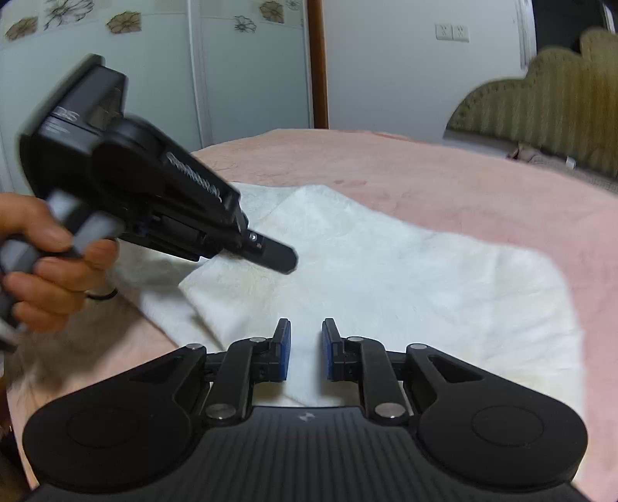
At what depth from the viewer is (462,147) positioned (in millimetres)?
1296

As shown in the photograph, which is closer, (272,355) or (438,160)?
(272,355)

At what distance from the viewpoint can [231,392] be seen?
6.4cm

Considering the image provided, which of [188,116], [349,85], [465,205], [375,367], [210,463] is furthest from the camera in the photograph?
[349,85]

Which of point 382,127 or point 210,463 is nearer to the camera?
point 210,463

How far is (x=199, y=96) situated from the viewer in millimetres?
962

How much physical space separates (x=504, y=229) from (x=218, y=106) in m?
1.156

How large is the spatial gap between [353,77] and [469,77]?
67.0 centimetres

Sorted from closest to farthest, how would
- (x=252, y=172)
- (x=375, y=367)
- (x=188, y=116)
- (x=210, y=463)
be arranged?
(x=210, y=463) < (x=375, y=367) < (x=252, y=172) < (x=188, y=116)

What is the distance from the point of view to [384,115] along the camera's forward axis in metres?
1.462

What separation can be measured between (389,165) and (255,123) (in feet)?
3.090

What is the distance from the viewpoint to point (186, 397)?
6.6cm

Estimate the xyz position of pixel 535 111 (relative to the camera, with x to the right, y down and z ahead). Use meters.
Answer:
(1.094, -0.724, 0.925)

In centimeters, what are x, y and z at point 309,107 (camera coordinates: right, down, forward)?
(0.2, -92.2, 156.4)

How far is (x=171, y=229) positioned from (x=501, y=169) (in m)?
0.714

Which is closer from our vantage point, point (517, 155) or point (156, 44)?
point (156, 44)

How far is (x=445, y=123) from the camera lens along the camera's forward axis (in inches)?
50.59

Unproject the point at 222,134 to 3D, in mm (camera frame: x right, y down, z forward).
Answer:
(-378, -552, 1131)

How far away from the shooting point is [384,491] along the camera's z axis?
0.118ft

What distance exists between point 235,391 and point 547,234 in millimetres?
469

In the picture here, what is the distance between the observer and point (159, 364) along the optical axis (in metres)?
0.075

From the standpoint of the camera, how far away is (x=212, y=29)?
2.861 ft

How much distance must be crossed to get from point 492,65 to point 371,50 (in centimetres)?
67.6
